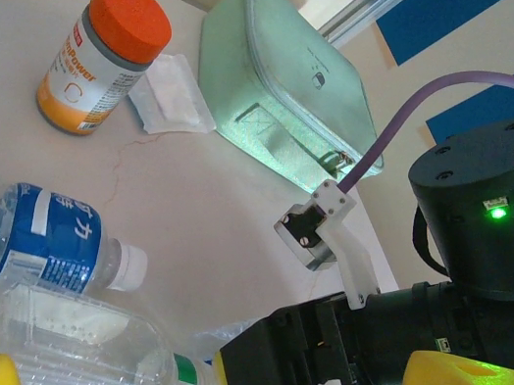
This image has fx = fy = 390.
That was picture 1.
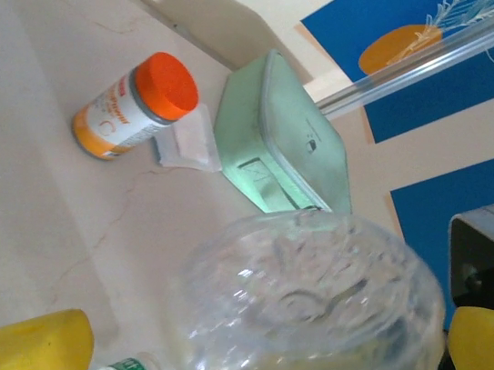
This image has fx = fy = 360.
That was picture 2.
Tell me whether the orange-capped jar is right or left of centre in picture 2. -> Left.
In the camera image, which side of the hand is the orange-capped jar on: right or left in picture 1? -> Left.
